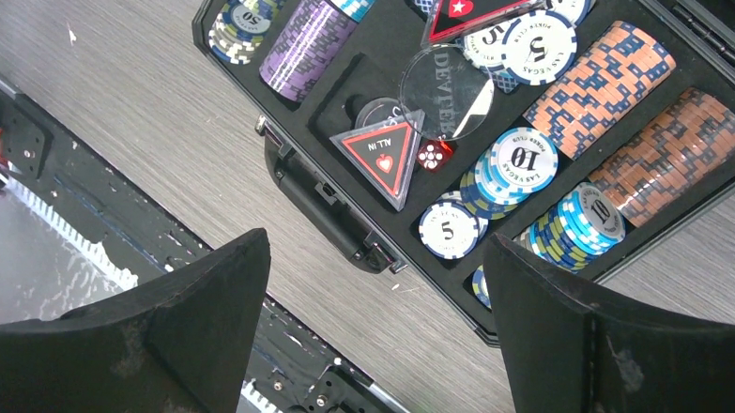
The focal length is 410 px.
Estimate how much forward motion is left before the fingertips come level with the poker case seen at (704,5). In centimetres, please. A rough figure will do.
Approx. 12 centimetres.

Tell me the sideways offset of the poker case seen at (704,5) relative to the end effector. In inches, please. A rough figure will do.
Best guess: 6 inches right.

